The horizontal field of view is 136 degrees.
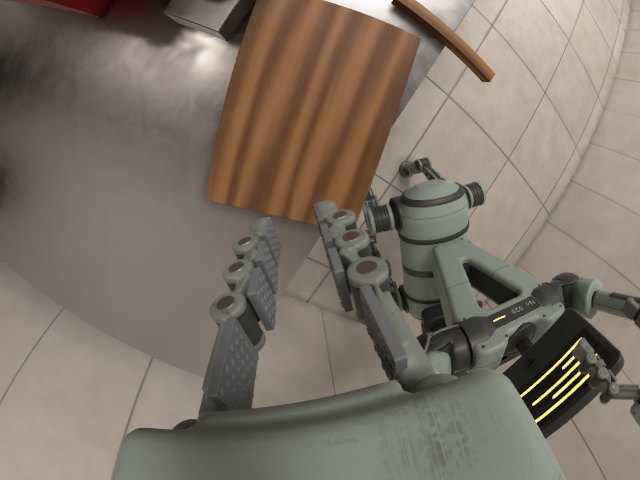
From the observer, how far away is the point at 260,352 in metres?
1.164

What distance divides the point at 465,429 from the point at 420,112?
4.825 feet

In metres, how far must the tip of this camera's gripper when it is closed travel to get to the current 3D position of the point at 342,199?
0.304

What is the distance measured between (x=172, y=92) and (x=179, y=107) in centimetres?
3.0

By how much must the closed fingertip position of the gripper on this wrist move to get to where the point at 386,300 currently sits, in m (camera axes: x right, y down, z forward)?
(0.033, 0.018, -0.070)

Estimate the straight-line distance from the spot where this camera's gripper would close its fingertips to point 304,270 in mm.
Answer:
1458

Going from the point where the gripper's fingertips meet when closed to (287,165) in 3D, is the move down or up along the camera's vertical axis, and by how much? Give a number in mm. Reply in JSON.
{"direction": "up", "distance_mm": 116}

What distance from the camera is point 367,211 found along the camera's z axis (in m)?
0.869

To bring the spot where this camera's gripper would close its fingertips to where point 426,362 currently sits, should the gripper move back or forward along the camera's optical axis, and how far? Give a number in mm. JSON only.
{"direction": "back", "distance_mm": 86}

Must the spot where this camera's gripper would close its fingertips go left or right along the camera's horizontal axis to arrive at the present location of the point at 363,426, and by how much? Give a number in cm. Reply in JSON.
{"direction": "right", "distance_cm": 1.9}

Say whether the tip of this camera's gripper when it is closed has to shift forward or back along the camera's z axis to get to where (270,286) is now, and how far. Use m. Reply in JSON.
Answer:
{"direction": "back", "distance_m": 0.022}

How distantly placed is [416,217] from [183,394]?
3.281 ft

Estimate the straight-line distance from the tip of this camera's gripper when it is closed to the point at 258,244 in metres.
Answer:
0.025

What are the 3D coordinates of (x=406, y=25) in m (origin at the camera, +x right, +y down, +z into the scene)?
(0.142, -0.351, 0.329)

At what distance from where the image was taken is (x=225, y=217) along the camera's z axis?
1.495ft

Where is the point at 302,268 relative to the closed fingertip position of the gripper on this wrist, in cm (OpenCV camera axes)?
(-9.1, 16.8, 143.7)

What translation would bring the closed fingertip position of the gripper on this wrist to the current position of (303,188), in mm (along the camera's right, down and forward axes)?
(-14, -83, 277)

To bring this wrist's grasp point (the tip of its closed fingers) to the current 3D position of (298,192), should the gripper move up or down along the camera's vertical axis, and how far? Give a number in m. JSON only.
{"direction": "up", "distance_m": 0.077}

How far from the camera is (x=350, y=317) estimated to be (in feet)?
5.940

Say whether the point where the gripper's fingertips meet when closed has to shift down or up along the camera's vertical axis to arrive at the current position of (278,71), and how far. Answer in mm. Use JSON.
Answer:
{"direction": "up", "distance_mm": 246}
